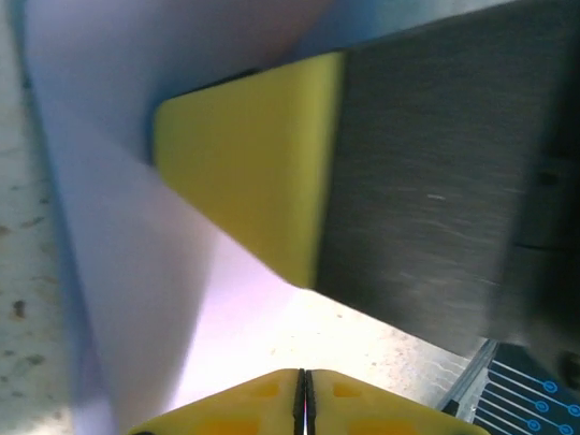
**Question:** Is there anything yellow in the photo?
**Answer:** Yes, there is.

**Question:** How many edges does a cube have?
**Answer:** Twelve edges

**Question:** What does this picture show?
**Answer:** A blurry close-up of a yellow and dark grey object against a smooth, pale bluish-white surface, with yellow gripper fingers at the bottom edge.

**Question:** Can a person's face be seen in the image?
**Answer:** No, there is no face in view.

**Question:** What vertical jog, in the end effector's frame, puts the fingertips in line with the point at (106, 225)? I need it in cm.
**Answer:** up: 3.8 cm

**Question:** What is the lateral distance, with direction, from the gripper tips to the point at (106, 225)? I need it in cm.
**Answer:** left: 3.9 cm

